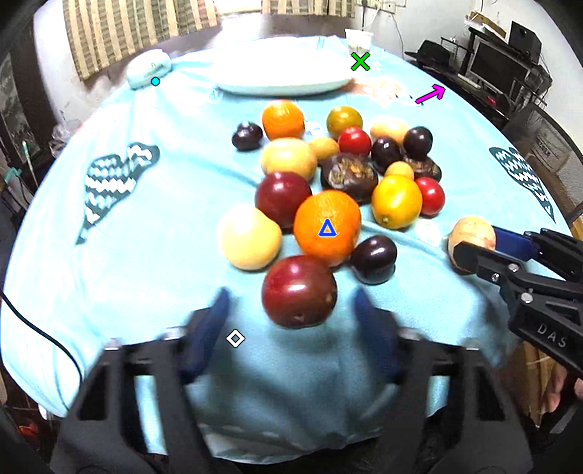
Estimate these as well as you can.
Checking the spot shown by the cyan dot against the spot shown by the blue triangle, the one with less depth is the spot shown by the blue triangle.
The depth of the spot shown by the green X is 40.7 centimeters.
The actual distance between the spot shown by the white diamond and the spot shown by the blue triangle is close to 8.1 centimeters.
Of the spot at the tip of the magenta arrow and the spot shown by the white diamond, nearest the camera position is the spot shown by the white diamond.
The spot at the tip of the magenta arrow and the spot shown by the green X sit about 20.5 centimeters from each other.
